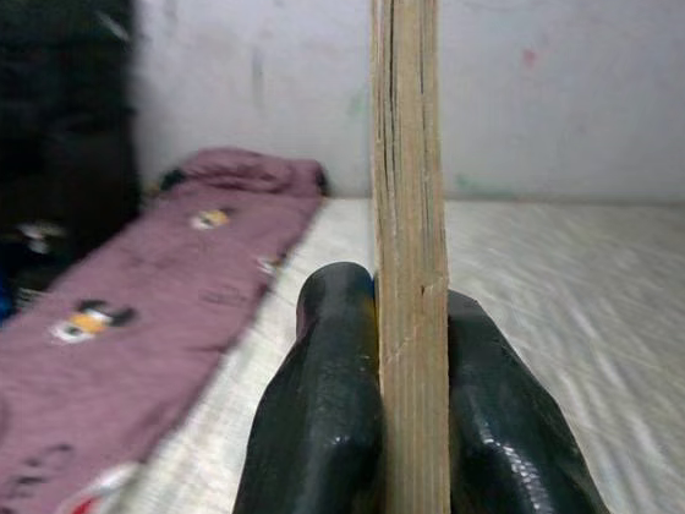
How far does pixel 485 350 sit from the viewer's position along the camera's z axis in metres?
0.07

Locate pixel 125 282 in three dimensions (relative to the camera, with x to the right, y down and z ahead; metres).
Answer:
(-0.420, 0.049, 0.971)

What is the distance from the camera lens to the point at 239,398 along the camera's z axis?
26.96 inches

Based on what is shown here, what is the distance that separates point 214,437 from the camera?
2.035 feet

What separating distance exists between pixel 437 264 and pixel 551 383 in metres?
0.69

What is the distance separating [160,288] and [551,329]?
0.70m

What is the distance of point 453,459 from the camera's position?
0.201 feet

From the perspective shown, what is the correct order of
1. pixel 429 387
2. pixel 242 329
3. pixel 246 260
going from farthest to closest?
pixel 246 260 > pixel 242 329 > pixel 429 387

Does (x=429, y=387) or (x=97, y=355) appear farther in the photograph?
(x=97, y=355)

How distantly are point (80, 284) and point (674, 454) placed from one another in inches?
39.63

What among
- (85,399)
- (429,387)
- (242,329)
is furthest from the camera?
(242,329)

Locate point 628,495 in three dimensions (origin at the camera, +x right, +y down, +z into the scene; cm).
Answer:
(30.6, 25.5, 51.7)

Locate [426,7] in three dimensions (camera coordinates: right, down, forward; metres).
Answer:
(0.013, -0.039, 0.077)

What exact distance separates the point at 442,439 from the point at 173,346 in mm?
777

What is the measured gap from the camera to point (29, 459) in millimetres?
580

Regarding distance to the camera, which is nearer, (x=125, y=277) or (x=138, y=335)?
(x=138, y=335)

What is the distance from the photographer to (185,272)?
0.99 m

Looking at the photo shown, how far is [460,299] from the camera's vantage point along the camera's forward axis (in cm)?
8.4

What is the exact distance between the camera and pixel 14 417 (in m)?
0.64

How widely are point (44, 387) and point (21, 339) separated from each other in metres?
0.17

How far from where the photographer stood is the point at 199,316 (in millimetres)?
853

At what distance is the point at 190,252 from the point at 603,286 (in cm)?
83.7

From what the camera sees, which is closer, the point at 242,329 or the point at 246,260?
the point at 242,329
